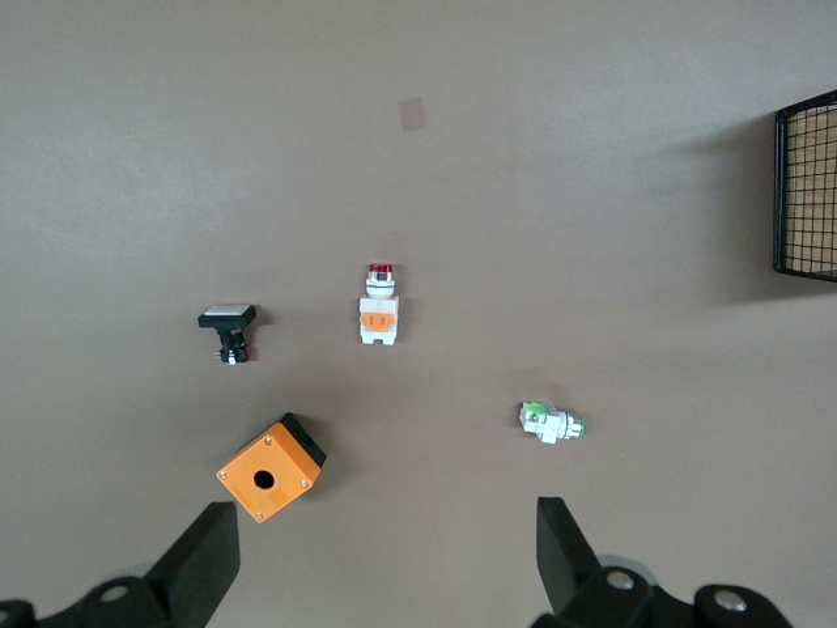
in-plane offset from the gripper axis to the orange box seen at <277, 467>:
139 millimetres to the left, 120 millimetres down.
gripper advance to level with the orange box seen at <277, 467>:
345 millimetres.
